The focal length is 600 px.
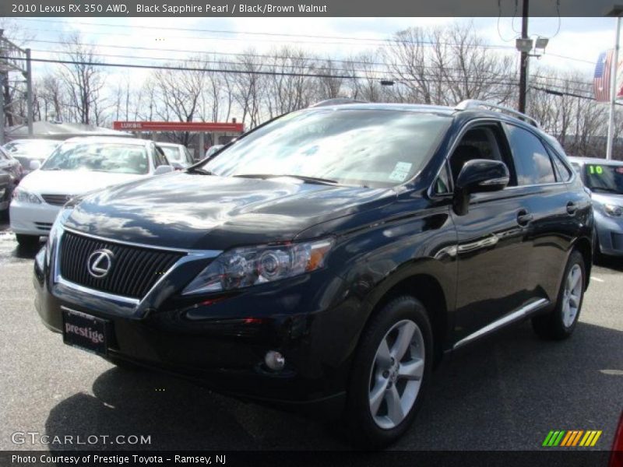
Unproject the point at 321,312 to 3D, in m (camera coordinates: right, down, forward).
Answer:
(0.04, 0.33, 2.52)

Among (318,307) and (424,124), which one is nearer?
(318,307)

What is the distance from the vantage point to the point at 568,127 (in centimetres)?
5706

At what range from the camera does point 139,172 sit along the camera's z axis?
9141mm

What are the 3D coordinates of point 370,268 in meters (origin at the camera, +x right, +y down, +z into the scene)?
(0.27, 0.16, 2.74)

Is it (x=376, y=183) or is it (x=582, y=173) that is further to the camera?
(x=582, y=173)

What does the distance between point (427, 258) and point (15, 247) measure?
724 cm

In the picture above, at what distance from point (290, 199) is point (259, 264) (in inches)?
21.8

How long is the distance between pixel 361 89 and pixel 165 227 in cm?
4349

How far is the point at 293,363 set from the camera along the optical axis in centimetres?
250

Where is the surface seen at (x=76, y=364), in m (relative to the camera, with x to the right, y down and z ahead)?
(-1.55, 0.87, 3.99)

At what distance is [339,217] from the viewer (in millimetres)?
2783

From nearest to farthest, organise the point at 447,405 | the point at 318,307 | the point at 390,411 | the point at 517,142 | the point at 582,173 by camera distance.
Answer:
the point at 318,307, the point at 390,411, the point at 447,405, the point at 517,142, the point at 582,173

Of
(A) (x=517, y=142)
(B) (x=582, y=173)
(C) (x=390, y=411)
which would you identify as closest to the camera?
(C) (x=390, y=411)

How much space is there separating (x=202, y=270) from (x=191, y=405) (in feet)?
3.95

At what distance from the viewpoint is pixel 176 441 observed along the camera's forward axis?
9.94 feet

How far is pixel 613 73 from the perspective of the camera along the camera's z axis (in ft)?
67.1

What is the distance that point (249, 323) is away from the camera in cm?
247

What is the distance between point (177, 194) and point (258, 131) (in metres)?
1.48

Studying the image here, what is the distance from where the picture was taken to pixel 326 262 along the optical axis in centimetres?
260

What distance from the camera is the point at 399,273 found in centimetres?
289

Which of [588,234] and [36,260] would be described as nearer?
[36,260]

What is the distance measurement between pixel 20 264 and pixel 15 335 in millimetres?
3107
